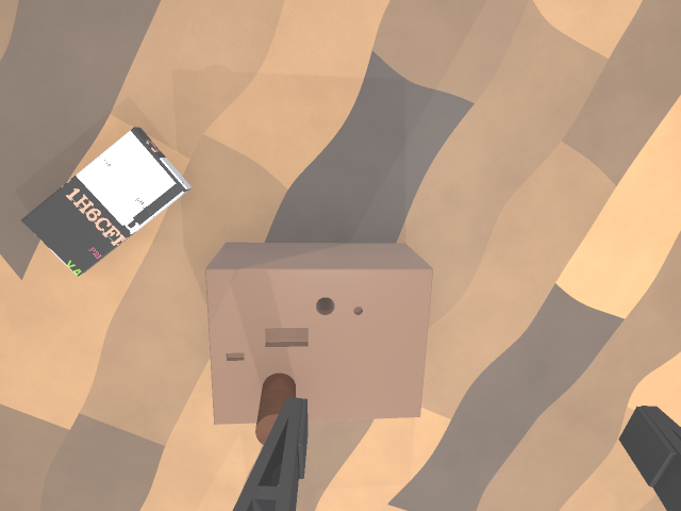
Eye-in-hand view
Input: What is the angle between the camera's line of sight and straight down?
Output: 16 deg
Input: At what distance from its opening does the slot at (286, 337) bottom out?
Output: 0.6 cm
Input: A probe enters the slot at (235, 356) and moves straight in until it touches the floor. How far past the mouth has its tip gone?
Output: 0.3 cm
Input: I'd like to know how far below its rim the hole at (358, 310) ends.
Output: 0.4 cm
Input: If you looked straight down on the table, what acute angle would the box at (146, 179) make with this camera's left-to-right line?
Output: 37 deg
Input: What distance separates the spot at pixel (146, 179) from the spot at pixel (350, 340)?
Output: 14.2 cm
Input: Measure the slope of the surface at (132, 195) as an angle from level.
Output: 0 deg
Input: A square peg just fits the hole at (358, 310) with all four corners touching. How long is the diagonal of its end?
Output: 0.5 cm
